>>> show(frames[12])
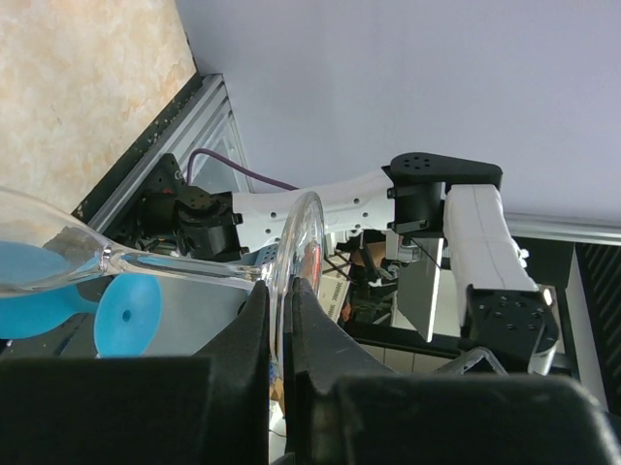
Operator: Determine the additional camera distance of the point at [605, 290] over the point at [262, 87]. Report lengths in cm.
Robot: 292.4
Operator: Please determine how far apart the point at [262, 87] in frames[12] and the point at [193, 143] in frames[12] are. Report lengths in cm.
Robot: 16.7
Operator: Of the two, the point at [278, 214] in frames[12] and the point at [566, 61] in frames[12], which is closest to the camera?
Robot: point at [278, 214] in frames[12]
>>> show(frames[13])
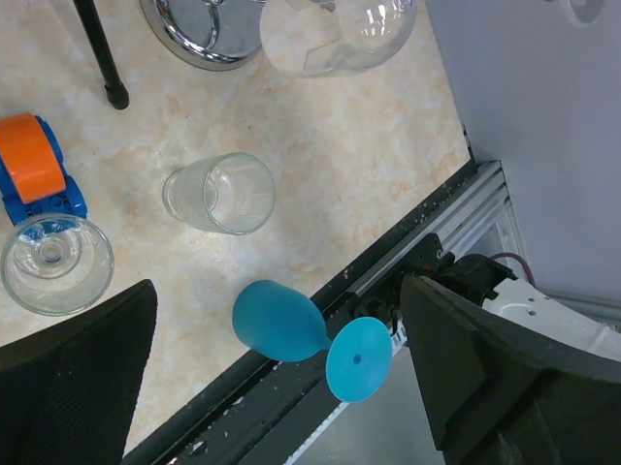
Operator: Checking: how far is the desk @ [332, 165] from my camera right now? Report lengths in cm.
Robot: 54.2
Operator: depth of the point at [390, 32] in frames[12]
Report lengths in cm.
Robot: 62.2
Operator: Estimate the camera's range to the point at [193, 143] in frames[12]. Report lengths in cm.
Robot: 67.5
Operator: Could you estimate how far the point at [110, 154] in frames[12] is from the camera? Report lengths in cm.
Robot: 49.7
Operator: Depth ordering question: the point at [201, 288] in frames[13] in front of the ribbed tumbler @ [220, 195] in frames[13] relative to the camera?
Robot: No.
